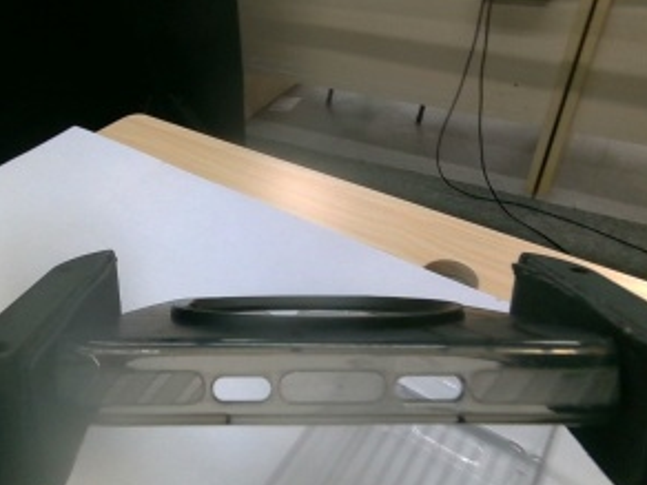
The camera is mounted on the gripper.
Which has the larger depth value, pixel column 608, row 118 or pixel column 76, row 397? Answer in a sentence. For pixel column 608, row 118 versus pixel column 76, row 397, the deeper object is pixel column 608, row 118.
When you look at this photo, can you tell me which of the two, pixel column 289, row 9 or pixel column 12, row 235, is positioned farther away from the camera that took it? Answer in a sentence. Between pixel column 289, row 9 and pixel column 12, row 235, the one lying at greater depth is pixel column 289, row 9.
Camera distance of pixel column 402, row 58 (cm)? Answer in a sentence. The distance between the lens and pixel column 402, row 58 is 150 cm.
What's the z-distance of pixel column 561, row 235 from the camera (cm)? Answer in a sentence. Pixel column 561, row 235 appears at a camera distance of 150 cm.
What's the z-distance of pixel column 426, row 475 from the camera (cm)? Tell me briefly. Pixel column 426, row 475 is at a depth of 29 cm.
